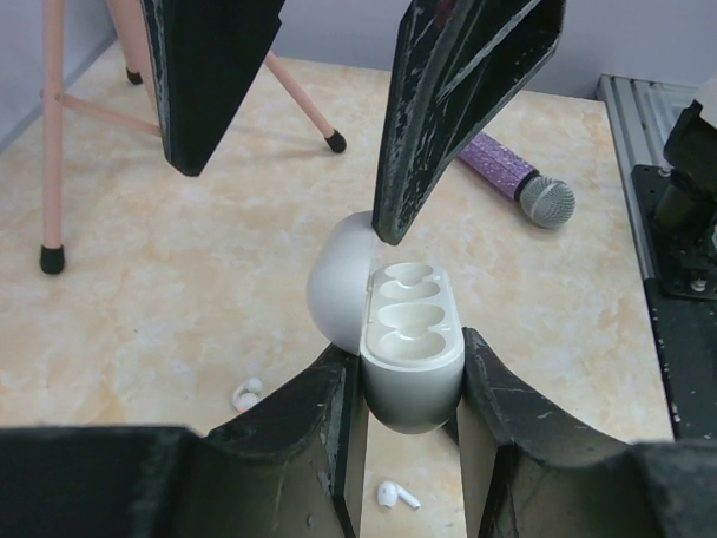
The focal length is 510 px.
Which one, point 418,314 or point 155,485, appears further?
point 418,314

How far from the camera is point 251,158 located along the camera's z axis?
605 millimetres

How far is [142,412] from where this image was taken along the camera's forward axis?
411 millimetres

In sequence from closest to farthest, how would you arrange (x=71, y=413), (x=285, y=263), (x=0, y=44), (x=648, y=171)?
(x=71, y=413) < (x=285, y=263) < (x=648, y=171) < (x=0, y=44)

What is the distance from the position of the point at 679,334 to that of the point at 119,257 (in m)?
0.535

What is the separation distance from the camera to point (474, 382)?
99 mm

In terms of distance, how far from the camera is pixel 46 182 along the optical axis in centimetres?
46.0

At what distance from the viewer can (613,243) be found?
521 mm

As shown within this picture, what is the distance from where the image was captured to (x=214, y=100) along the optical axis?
156 millimetres

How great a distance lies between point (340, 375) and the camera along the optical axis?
0.338ft

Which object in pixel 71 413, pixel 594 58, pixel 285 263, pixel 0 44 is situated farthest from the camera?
pixel 594 58

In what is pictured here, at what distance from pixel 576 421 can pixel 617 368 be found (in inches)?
15.93

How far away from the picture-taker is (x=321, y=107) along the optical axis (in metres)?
0.672

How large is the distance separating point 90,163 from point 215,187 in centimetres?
14.7

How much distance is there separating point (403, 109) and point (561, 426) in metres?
0.074

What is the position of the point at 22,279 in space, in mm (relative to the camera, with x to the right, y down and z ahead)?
(-304, 9, 494)

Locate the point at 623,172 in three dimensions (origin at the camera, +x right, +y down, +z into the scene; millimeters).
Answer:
(324, -118, 593)

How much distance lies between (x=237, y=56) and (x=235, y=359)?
0.320 meters

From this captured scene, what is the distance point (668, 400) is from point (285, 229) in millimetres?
392

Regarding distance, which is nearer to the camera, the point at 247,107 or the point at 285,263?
the point at 285,263

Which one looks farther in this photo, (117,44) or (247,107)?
(117,44)

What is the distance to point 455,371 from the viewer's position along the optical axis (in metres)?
0.109

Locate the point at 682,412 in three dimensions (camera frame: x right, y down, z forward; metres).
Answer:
(0.271, 0.120, 0.398)
